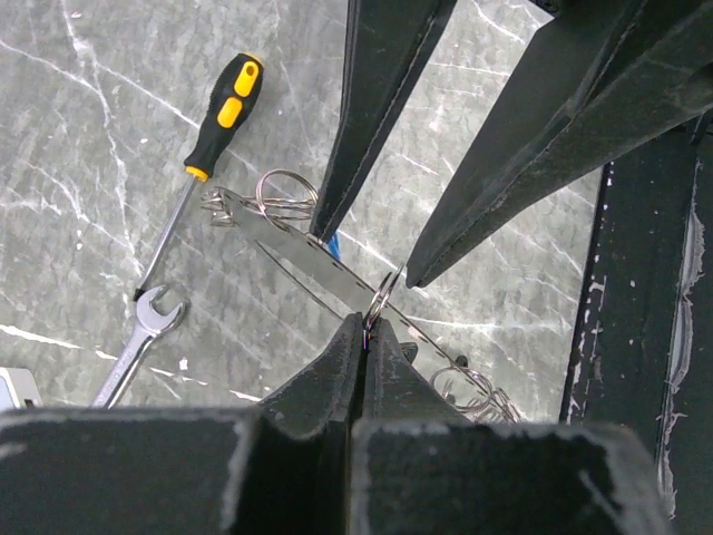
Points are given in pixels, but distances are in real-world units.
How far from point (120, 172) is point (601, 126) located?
376 mm

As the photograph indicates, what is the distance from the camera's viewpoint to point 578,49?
8.7 centimetres

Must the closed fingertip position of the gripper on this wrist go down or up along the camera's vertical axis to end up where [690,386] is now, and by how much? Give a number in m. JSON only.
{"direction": "down", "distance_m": 0.060}

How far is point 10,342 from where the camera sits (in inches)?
13.89

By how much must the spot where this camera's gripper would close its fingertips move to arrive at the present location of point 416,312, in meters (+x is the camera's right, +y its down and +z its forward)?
(0.037, 0.013, 0.185)

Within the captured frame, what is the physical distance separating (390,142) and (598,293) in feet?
0.62

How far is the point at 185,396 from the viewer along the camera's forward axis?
0.33 m

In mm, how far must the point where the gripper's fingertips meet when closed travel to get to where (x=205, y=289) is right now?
231

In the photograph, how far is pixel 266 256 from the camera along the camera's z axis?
0.35 meters

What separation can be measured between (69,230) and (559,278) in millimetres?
361

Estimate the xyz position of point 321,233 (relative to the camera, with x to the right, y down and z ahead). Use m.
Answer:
(-0.009, -0.008, 0.121)

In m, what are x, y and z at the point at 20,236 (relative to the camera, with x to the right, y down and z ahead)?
(-0.249, -0.023, 0.373)

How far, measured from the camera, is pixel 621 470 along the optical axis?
0.03 m

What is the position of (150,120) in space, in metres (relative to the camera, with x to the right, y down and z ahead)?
(-0.162, -0.116, 0.391)

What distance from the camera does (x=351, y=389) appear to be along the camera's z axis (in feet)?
0.29

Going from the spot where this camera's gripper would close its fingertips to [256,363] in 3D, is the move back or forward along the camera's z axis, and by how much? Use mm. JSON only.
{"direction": "forward", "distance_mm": 185}

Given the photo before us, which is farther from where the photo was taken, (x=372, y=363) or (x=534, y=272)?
(x=534, y=272)

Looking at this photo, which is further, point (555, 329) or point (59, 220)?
point (59, 220)

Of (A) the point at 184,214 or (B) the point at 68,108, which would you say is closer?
(A) the point at 184,214

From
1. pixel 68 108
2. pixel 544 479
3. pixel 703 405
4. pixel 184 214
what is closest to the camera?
pixel 544 479

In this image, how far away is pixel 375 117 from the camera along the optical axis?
9.4cm

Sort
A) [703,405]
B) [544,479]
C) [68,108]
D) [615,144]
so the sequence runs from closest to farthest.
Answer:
[544,479]
[615,144]
[703,405]
[68,108]

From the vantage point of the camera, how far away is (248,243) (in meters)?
0.36

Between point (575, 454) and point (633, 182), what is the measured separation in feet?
1.23

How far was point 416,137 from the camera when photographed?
368 millimetres

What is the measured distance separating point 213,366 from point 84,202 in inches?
6.46

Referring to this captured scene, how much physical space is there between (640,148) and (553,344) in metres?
0.17
